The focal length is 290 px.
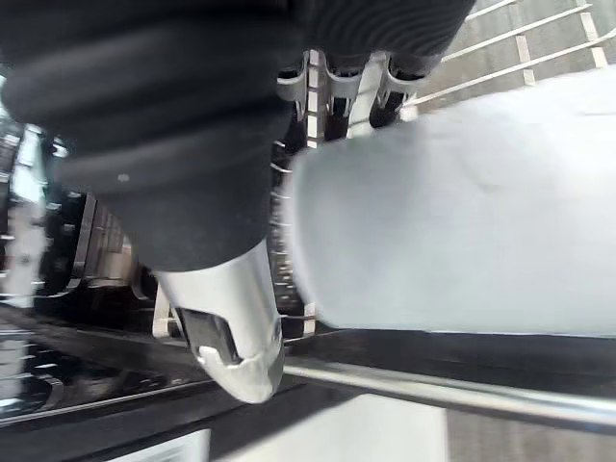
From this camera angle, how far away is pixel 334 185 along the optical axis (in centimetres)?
8.4

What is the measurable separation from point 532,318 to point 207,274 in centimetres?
8.9

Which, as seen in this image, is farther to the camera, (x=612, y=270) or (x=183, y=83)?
(x=612, y=270)

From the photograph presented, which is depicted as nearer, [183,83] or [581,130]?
[183,83]

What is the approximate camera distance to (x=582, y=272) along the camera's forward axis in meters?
0.076

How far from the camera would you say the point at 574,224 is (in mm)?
75

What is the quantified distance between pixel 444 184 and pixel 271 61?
0.181 feet

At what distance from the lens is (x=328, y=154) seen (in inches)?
3.31

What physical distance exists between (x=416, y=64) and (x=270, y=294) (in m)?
0.099

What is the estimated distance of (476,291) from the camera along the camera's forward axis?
0.082 meters

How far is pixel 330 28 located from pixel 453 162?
0.045m

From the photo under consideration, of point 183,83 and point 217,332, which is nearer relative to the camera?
point 183,83

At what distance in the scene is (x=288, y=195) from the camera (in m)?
0.086

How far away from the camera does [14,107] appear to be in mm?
43

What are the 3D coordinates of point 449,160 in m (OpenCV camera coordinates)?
(0.040, -0.022, 0.078)

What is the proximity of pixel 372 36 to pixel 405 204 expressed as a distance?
0.140ft

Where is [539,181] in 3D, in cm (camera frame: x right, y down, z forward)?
(6.3, -1.6, 7.6)

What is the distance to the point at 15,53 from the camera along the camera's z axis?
39 mm

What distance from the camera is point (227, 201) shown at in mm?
54

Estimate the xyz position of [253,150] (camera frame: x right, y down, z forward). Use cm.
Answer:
(-0.8, -1.6, 5.2)

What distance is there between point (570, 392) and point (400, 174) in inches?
3.38
